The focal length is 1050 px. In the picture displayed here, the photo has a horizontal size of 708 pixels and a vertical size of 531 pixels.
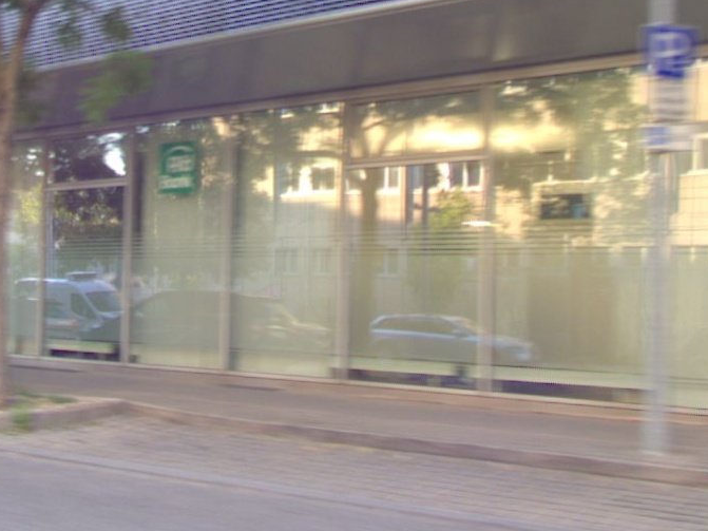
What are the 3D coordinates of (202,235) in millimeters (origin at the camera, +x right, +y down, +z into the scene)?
(-2156, -402, 14759)

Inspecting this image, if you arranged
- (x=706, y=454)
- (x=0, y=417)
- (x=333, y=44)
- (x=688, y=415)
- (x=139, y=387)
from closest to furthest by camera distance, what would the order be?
(x=706, y=454), (x=0, y=417), (x=688, y=415), (x=333, y=44), (x=139, y=387)

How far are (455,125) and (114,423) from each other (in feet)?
19.6

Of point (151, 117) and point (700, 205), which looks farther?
point (151, 117)

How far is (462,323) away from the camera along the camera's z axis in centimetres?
1237

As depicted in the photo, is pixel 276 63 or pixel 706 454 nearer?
pixel 706 454

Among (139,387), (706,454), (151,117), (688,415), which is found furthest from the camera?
(151,117)

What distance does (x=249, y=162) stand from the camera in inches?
566

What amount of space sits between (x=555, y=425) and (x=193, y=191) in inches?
238

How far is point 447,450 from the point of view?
922 centimetres

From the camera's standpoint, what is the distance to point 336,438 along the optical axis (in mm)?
9750

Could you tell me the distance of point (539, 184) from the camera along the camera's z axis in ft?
58.8

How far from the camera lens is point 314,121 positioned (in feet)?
45.5

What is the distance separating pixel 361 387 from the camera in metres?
13.0

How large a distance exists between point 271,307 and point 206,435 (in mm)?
3924

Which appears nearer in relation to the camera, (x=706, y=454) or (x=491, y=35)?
(x=706, y=454)

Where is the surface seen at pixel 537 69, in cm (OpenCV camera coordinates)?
(192, -207, 1207)

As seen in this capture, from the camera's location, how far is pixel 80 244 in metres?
19.1

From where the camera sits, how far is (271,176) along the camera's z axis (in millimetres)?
14132

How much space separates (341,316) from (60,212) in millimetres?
7820

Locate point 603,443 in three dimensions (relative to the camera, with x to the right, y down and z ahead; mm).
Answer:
(2064, 1480, 9588)

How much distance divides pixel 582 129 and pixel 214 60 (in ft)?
16.1

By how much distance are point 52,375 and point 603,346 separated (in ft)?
25.6
